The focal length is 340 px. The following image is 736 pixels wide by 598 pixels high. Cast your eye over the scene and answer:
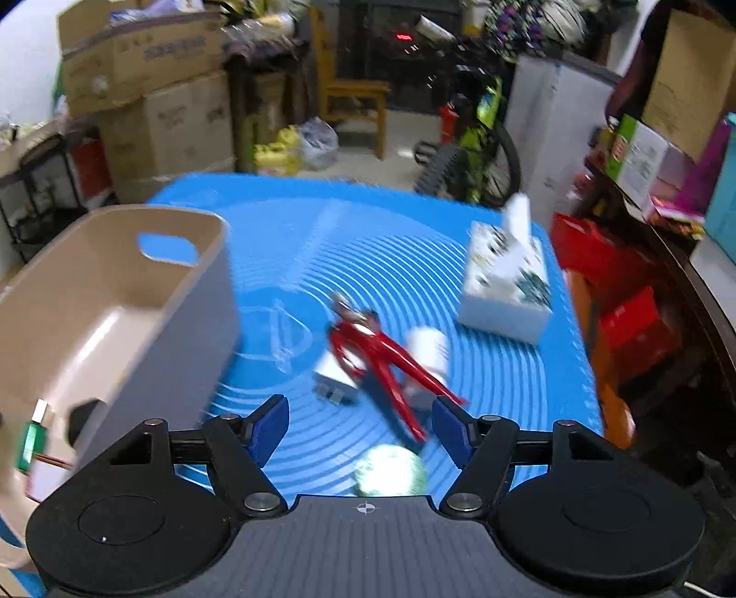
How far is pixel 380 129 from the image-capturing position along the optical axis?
68.67 inches

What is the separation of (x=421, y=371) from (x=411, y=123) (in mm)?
2772

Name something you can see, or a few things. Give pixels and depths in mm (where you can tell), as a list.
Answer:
- wooden chair [352, 96]
- white bottle [428, 356]: 267 mm
- white plug adapter [333, 375]: 269 mm
- bin [138, 294]: 325 mm
- pale green ball [390, 470]: 217 mm
- bicycle [478, 152]: 811 mm

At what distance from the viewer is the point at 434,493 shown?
226 mm

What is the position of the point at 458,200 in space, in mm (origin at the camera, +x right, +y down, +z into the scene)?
(229, -301, 786)

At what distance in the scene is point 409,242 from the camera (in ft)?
1.45

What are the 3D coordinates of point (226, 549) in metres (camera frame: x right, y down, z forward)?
(-0.022, 0.036, 0.043)

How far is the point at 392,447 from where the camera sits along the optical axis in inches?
9.09

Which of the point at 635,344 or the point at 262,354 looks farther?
the point at 635,344

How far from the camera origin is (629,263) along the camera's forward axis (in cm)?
75.9

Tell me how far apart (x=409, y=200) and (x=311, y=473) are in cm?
43.9

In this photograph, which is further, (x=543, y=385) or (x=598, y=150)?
(x=598, y=150)

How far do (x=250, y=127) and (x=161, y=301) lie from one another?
1.22m

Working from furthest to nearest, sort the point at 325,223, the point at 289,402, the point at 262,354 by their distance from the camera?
1. the point at 325,223
2. the point at 262,354
3. the point at 289,402

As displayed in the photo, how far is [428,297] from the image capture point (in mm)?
371

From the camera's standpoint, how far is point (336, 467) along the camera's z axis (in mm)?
238

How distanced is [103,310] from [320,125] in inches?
64.89

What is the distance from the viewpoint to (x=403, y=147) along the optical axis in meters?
2.02
